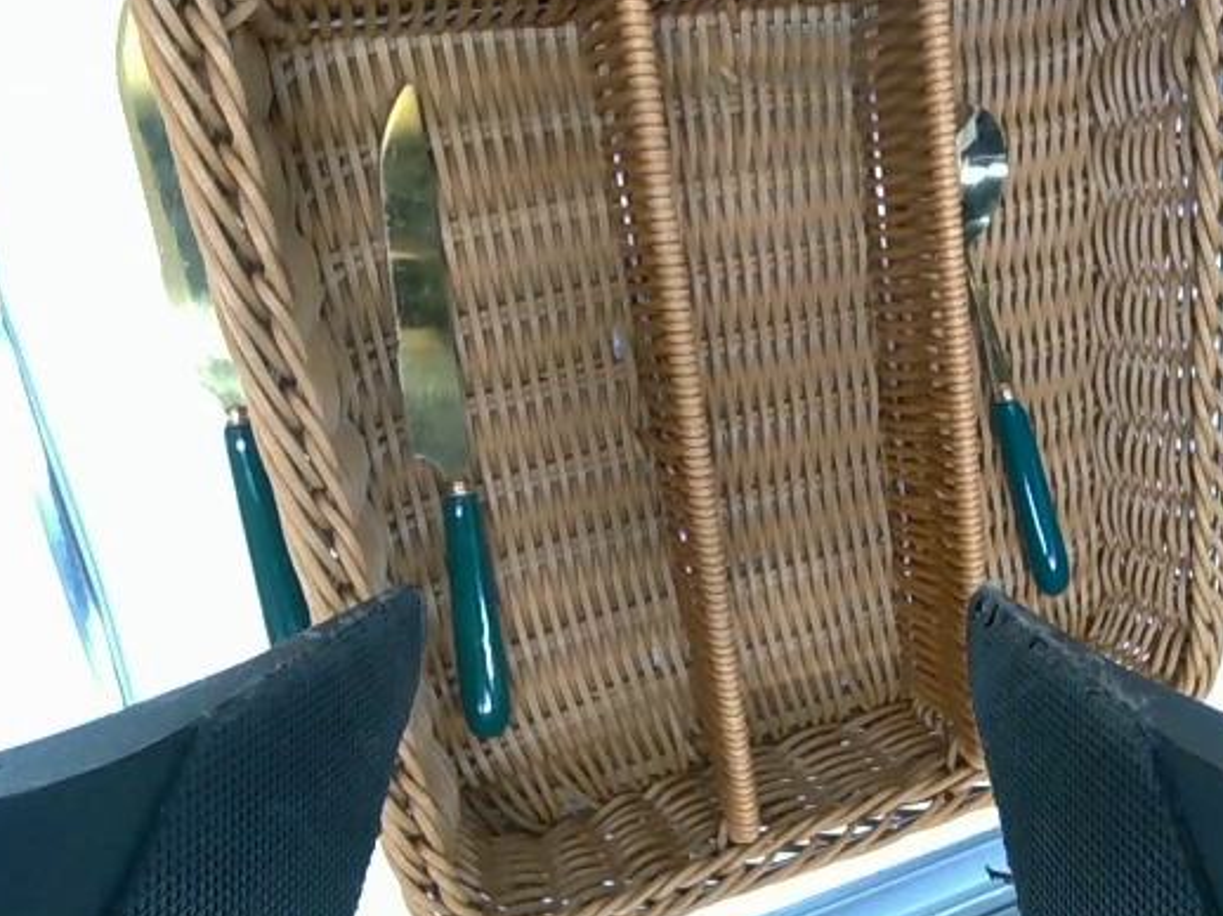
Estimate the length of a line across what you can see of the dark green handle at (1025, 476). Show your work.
True span ≈ 7.8 cm
Edges: (1005, 399), (1056, 593)
Apparent span = √((1056 − 1005)² + (593 − 399)²) = 201 px
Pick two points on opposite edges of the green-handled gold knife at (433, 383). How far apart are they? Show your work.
True span ≈ 18.8 cm
Edges: (392, 107), (486, 737)
Apparent span = √((486 − 392)² + (737 − 107)²) = 637 px
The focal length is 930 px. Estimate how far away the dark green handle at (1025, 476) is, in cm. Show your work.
Distance from the camera = focal length × true span / apparent span = 930 × 7.8 / 201 = 36.1 cm
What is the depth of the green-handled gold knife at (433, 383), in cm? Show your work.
Distance from the camera = focal length × true span / apparent span = 930 × 18.8 / 637 = 27.4 cm
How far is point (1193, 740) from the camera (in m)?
0.085
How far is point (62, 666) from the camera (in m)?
0.269
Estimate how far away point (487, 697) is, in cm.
29.0
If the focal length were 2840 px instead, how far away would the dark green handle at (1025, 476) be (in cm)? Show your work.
Distance from the camera = focal length × true span / apparent span = 2840 × 7.8 / 201 = 110.2 cm
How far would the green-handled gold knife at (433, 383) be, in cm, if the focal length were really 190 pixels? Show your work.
Distance from the camera = focal length × true span / apparent span = 190 × 18.8 / 637 = 5.6 cm
